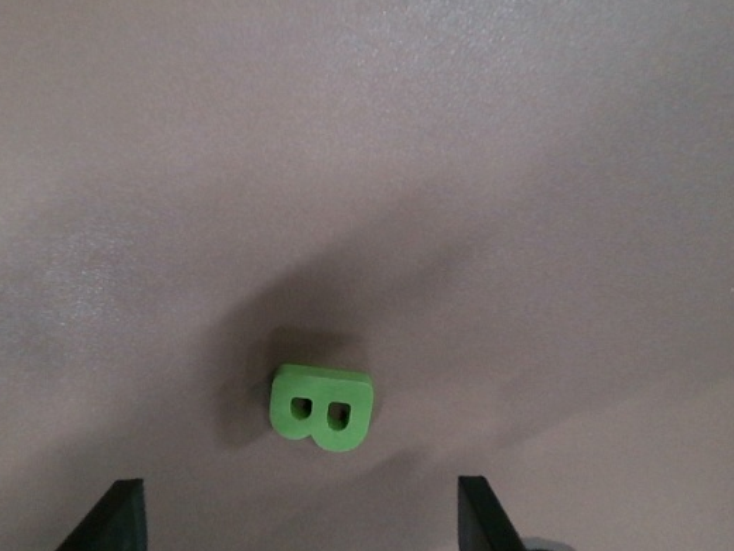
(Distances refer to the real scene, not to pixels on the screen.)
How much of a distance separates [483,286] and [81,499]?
15.3cm

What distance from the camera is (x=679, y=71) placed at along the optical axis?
15.5 centimetres

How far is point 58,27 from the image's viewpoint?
0.473 feet

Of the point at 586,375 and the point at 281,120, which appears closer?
the point at 281,120

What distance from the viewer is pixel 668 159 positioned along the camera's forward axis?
0.161 meters

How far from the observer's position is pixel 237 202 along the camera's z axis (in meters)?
0.158

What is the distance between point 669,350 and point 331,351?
10.6 centimetres

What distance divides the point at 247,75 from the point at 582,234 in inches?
4.21

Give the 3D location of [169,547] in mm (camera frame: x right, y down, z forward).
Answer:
(-69, 96, 185)

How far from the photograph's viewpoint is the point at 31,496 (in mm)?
178

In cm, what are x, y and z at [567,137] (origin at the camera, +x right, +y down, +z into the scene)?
(5.6, -3.9, 15.8)

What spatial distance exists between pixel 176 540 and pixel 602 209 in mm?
177

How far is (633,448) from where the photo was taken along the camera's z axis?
0.183m

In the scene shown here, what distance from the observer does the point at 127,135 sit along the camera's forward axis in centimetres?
15.2

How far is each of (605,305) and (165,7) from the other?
0.153 metres

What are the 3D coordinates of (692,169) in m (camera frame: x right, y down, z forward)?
(0.093, -0.030, 0.162)

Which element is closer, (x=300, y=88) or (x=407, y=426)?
(x=300, y=88)

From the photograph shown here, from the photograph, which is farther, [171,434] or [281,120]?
[171,434]

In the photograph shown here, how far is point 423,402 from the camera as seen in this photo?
17.6 centimetres

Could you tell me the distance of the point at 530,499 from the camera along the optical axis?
0.610ft

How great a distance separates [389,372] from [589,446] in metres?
0.072
